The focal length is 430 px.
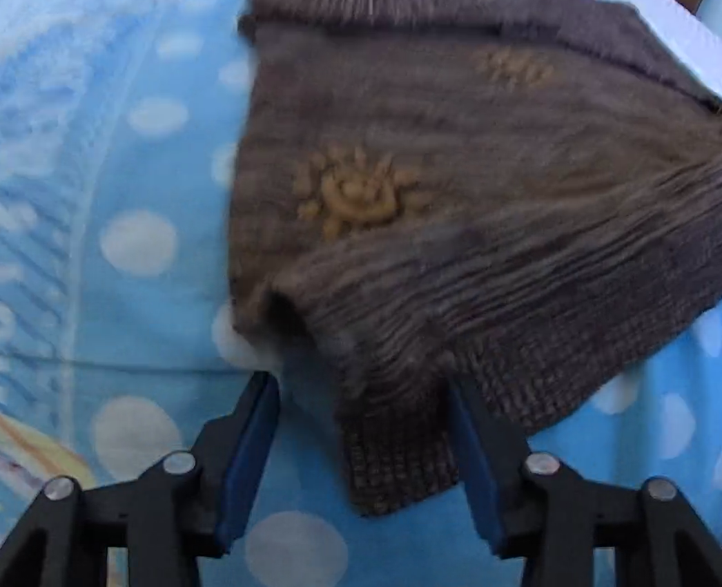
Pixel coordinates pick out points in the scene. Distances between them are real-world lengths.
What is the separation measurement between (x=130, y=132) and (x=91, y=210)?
0.047 meters

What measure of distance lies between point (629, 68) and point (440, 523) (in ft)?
1.149

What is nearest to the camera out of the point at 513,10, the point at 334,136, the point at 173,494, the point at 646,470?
the point at 173,494

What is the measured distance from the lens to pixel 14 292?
0.399ft

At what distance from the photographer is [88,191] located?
0.147 m

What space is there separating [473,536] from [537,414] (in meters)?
0.043

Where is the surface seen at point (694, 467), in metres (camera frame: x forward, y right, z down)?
(0.125, 0.139, 0.075)

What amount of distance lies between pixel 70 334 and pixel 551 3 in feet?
1.397

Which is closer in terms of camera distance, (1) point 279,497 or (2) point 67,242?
(1) point 279,497

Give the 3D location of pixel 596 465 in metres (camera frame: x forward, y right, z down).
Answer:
(0.125, 0.084, 0.062)

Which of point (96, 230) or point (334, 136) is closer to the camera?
point (96, 230)

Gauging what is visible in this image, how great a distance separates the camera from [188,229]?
0.474ft

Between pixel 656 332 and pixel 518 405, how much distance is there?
69mm

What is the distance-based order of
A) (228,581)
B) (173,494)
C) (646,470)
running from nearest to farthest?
(173,494) → (228,581) → (646,470)

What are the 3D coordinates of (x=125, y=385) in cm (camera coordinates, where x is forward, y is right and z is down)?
(11.8, -7.5, 3.0)

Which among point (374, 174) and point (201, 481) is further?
point (374, 174)

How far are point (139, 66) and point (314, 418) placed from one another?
8.31 inches

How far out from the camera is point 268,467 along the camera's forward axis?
0.375 feet

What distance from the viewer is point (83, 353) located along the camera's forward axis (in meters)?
0.119

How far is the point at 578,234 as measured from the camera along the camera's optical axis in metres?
0.128

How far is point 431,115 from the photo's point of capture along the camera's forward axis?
0.188 meters

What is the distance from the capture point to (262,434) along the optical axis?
0.309 ft

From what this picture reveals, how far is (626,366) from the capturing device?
0.132 meters
